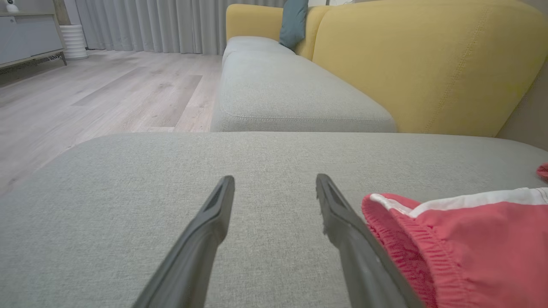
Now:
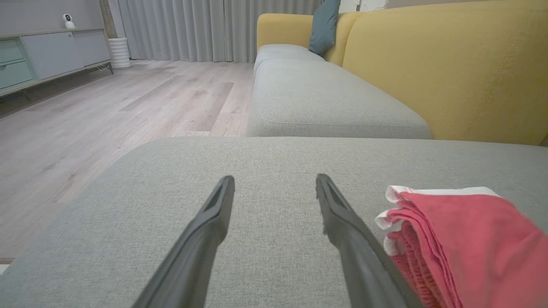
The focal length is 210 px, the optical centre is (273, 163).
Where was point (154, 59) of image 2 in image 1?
[114, 49]
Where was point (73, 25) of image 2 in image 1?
[16, 8]
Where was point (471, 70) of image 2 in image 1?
[433, 64]
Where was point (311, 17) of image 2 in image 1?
[280, 9]
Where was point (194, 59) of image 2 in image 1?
[159, 50]
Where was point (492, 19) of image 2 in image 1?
[454, 13]
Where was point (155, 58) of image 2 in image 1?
[115, 48]
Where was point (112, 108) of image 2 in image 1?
[63, 102]
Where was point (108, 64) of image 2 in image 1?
[61, 54]
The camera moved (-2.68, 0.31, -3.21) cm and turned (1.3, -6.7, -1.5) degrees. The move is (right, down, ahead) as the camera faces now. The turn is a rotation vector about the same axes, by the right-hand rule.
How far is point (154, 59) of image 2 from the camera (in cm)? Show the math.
Match in image 1: (114, 49)
Lens distortion: too large to triangulate
Depth by eye ≈ 334.6 cm
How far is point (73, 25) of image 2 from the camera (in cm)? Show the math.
Match in image 1: (16, 8)
Lens distortion: too large to triangulate
Depth by eye ≈ 212.9 cm
